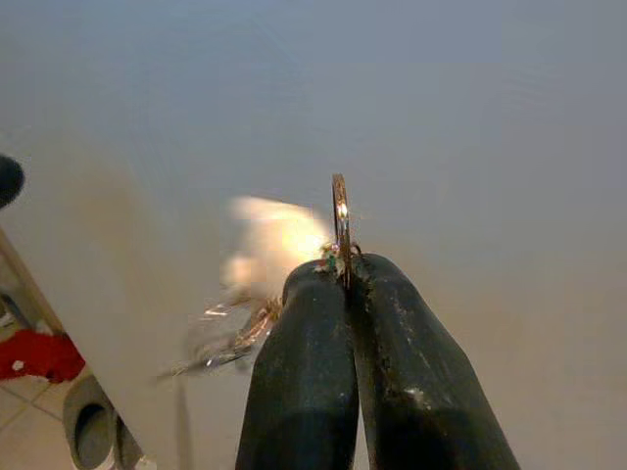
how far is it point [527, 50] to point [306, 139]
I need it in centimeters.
Close to 9 cm.
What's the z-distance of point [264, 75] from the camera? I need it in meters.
That's 0.18 m.
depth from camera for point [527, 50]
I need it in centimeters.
The depth is 13 cm.
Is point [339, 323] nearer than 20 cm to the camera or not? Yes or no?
Yes
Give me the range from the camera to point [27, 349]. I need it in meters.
Approximately 0.91 m.
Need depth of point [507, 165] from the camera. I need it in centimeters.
Roughly 15 cm.
